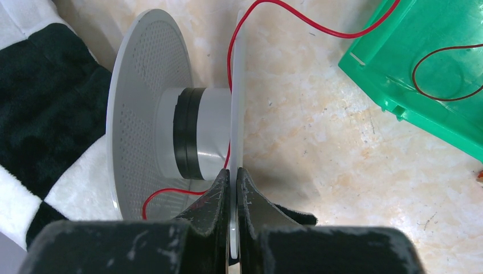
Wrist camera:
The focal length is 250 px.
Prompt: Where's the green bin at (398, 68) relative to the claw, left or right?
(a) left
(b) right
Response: b

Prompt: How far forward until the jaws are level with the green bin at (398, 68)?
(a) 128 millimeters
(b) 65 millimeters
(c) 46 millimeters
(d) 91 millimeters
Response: a

